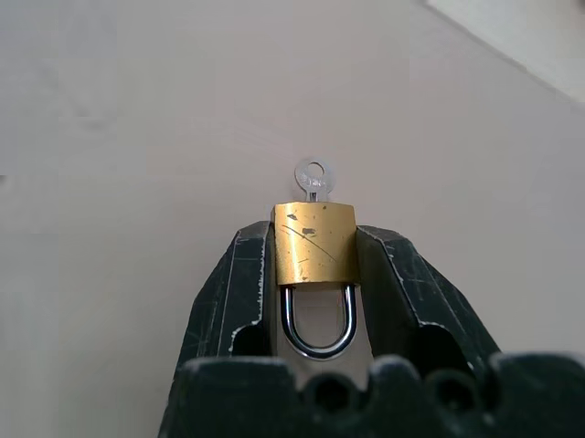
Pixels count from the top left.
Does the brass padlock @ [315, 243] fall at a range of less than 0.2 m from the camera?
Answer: Yes.
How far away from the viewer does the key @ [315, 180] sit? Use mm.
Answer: Looks like 121 mm.
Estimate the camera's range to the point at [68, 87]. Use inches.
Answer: Looks like 4.8 in.
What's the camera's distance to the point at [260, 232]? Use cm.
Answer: About 8.9 cm from the camera.
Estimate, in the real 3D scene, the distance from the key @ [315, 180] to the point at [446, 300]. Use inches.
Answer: ~2.6 in
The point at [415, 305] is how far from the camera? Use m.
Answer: Maybe 0.064 m.
